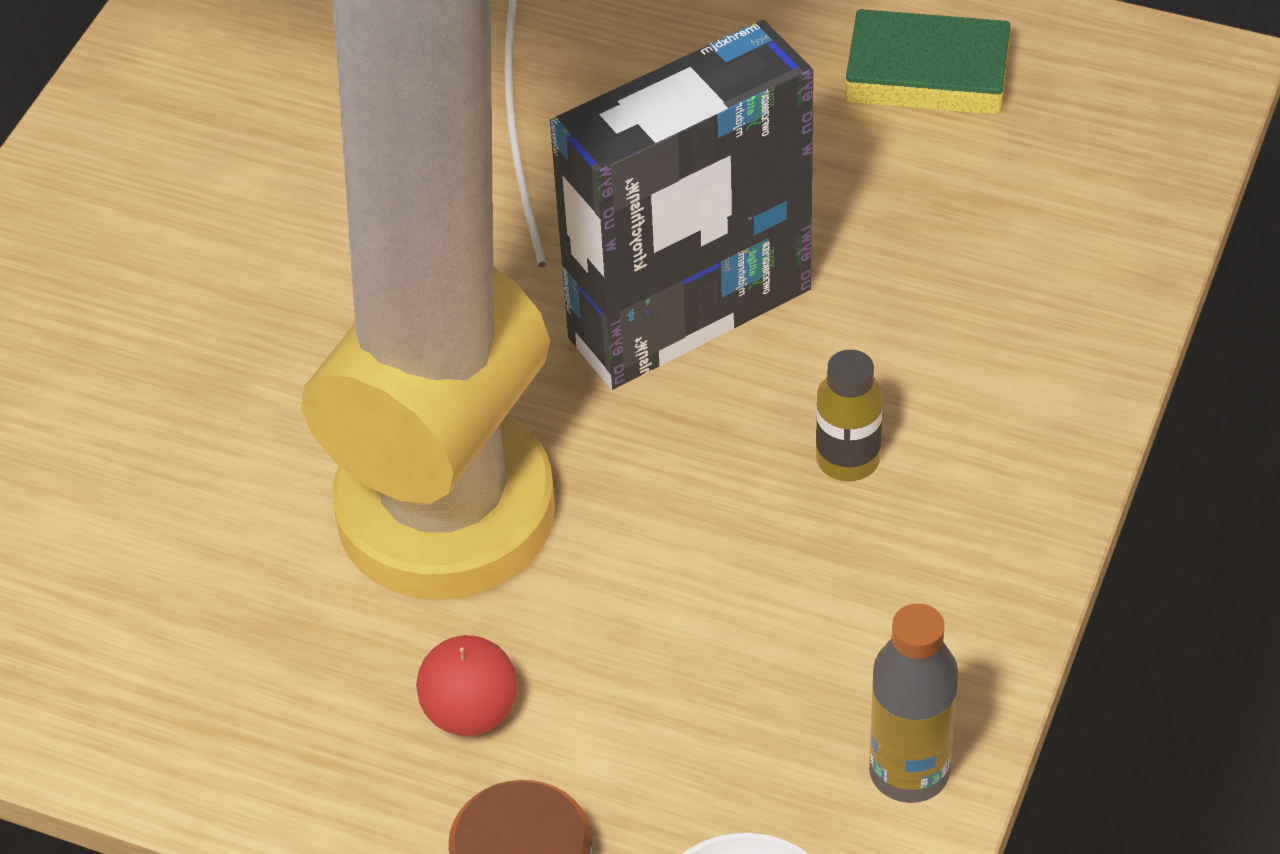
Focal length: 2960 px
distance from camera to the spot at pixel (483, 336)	1.8 metres.
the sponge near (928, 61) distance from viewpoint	2.2 metres.
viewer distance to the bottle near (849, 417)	1.9 metres.
